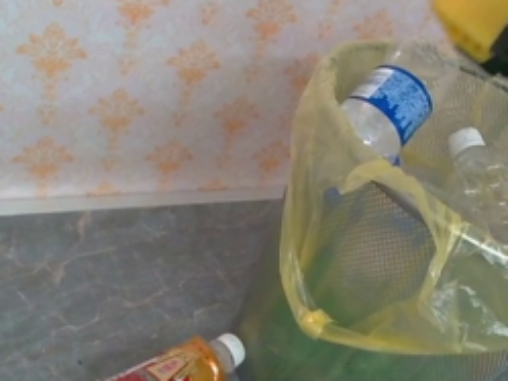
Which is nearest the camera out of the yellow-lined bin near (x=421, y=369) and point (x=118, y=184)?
The yellow-lined bin near (x=421, y=369)

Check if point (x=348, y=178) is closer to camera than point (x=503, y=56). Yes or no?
Yes

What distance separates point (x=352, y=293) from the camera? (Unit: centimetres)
33.9 cm

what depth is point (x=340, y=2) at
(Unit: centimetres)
60.4 cm

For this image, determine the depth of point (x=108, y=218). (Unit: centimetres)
59.8 cm

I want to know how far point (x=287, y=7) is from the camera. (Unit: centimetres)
58.1 cm

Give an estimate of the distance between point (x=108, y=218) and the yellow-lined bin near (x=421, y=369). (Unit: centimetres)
37.4 cm

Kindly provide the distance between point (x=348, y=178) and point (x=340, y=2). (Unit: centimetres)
37.7 cm

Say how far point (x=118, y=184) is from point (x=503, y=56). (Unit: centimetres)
44.6 cm

